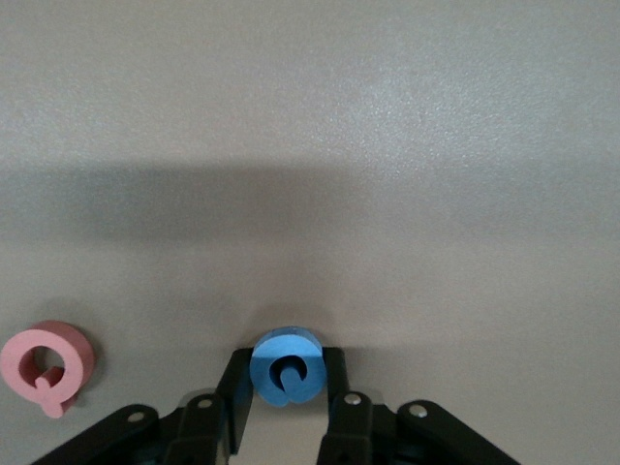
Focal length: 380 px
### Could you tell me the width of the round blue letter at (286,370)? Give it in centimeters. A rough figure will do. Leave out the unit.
3

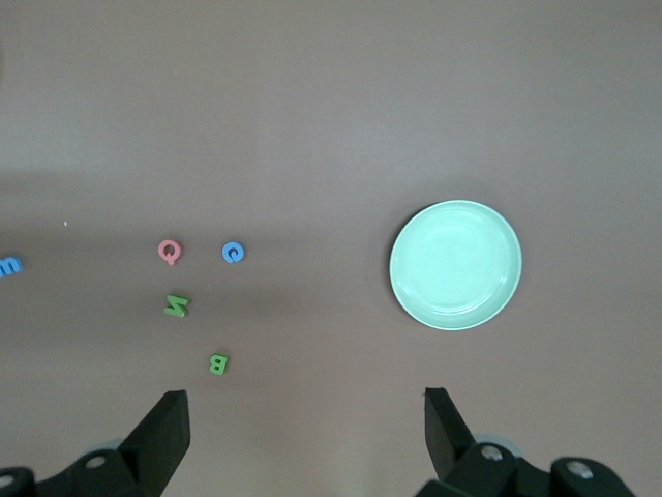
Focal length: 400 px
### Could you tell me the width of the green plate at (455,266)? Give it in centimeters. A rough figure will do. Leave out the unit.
20

